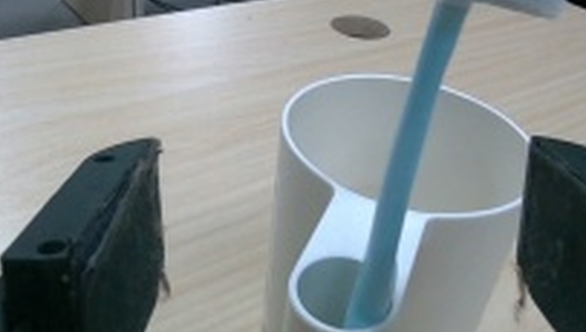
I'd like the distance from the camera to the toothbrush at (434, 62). 94 mm
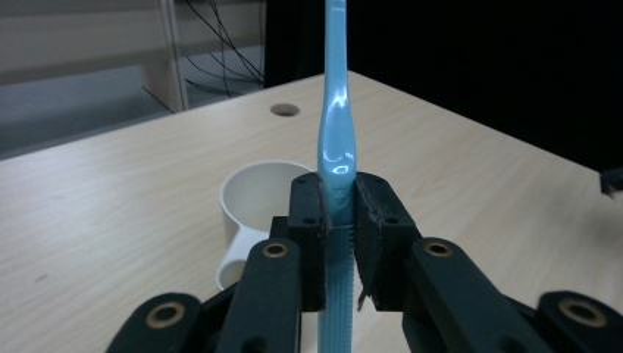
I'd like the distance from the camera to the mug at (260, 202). 256 mm
